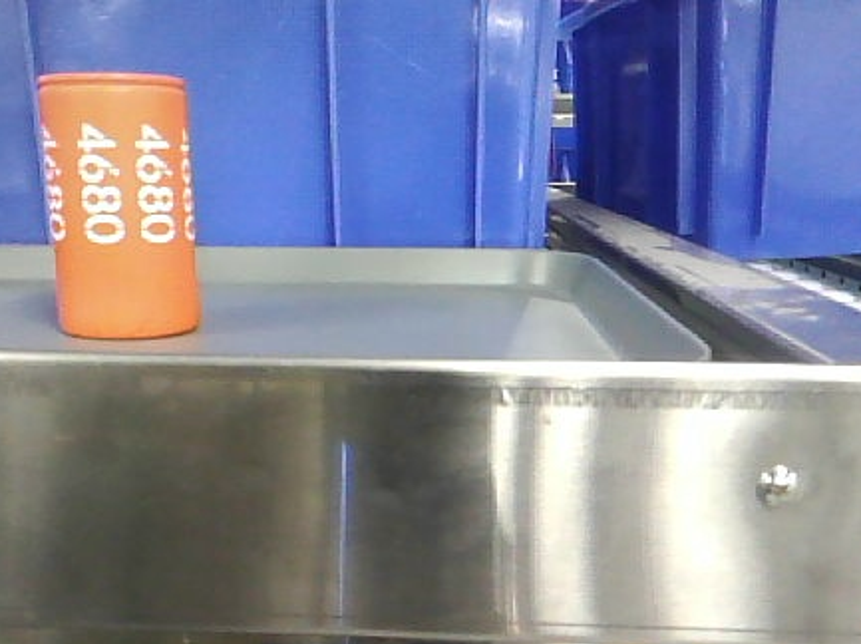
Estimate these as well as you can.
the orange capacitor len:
8.2 cm.
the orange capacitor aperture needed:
4.5 cm.
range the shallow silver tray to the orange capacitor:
14.2 cm.
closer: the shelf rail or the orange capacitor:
The shelf rail.
